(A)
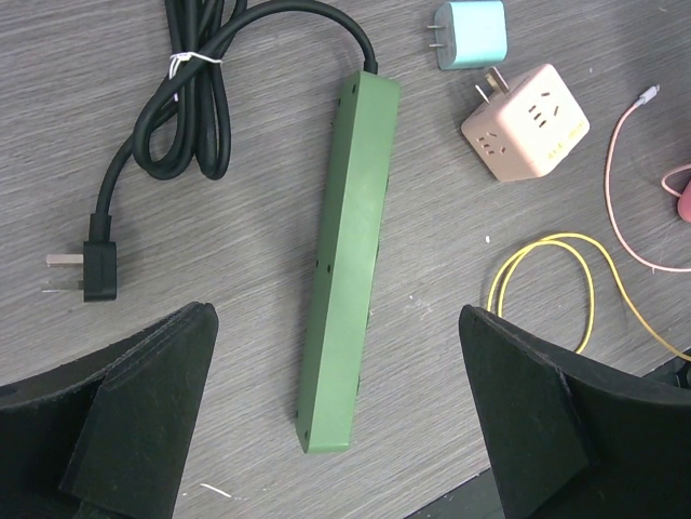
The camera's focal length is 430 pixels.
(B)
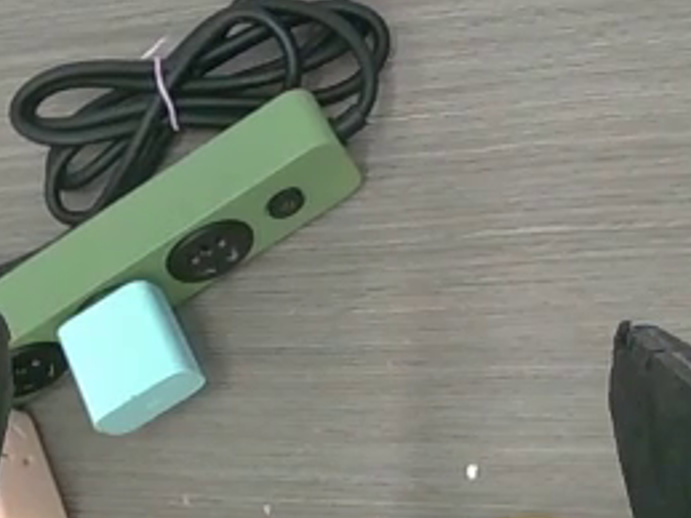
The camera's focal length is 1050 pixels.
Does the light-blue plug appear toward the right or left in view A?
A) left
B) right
B
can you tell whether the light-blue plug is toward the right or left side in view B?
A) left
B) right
A
